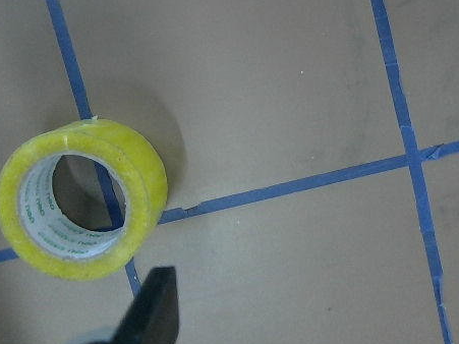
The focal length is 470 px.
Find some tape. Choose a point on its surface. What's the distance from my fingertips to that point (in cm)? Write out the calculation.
Where the fingertips would meet: pixel (317, 274), depth ≈ 16.0 cm
Tape: pixel (58, 246), depth ≈ 35.7 cm
Forward = object depth - fingertip depth = 35.7 - 16.0 = 19.7 cm
Right of the fingertips ≈ -18.1 cm
Down from the fingertips ≈ 5.0 cm
Total distance = sqrt(forward^2 + right^2 + down^2) = sqrt(19.7^2 + (-18.1)^2 + 5.0^2) = 27.2 cm
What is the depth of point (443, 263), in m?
0.390
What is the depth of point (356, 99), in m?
0.372
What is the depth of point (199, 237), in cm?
39.1
